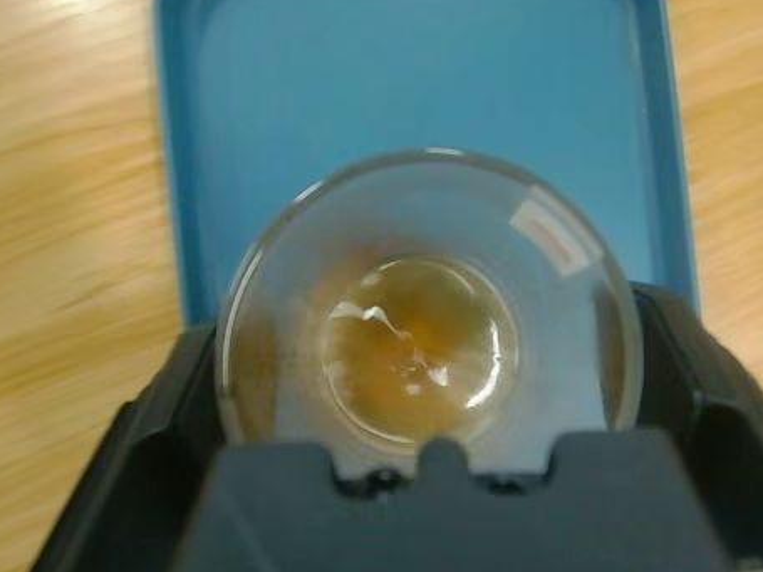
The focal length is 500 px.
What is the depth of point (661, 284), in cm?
18.2
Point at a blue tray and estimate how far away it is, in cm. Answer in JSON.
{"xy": [331, 37], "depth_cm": 17.5}
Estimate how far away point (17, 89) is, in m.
0.17
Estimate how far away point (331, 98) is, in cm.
17.4
